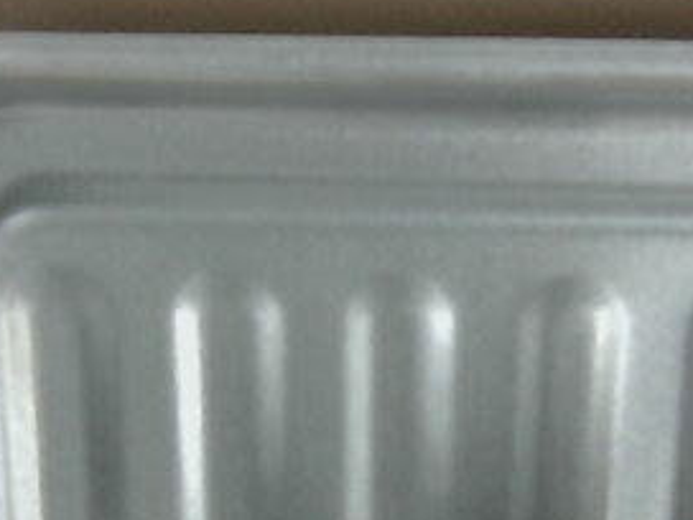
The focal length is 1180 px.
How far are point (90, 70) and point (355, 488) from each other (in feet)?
0.19

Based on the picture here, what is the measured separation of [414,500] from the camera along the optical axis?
143 millimetres

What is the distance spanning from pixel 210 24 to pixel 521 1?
0.114 feet

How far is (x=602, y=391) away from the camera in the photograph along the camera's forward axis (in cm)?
13.9

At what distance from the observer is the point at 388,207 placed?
0.448 feet

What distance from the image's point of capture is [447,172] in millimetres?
135

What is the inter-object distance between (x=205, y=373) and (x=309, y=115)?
0.109ft

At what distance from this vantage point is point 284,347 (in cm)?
14.0

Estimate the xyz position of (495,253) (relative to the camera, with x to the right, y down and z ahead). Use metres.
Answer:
(0.017, -0.001, 0.137)

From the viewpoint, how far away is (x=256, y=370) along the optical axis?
141 millimetres

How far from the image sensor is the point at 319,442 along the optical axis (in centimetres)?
14.2

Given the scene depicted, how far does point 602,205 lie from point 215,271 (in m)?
0.05

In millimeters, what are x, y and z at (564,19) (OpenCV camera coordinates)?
(24, -27, 133)

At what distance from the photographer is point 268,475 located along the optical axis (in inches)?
5.65

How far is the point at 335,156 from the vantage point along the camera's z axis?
0.446 feet

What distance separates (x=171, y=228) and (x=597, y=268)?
50 millimetres

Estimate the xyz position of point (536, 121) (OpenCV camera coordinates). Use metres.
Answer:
(0.021, -0.016, 0.133)

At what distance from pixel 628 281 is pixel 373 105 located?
0.04m
